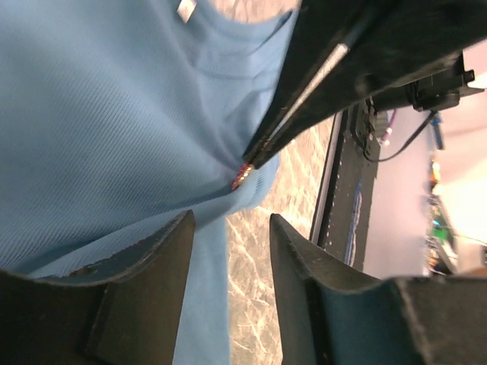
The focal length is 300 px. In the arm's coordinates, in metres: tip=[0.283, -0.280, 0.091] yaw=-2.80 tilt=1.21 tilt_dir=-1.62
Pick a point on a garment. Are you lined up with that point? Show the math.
Garment: pixel (132, 106)
Where the gripper would land if it went straight down: (158, 222)
Offset right in the picture ≈ -0.034 m
Offset up in the picture ≈ 0.064 m
Picture right, in the arm's axes = (cos(yaw), sin(yaw)) = (cos(-2.80), sin(-2.80)) = (-0.942, -0.335)
Picture up, in the arm's axes = (-sin(yaw), cos(yaw)) = (0.335, -0.942)
Move = offset right * picture right + offset up * picture up = -0.034 * (-0.942, -0.335) + 0.064 * (0.335, -0.942) = (0.053, -0.049) m
Goal = tip + move = (0.283, -0.280) + (0.053, -0.049) = (0.336, -0.329) m
Distance to move = sqrt(0.053^2 + (-0.049)^2) = 0.072 m
Lined up (within 0.02 m)? 0.072 >= 0.02, so no
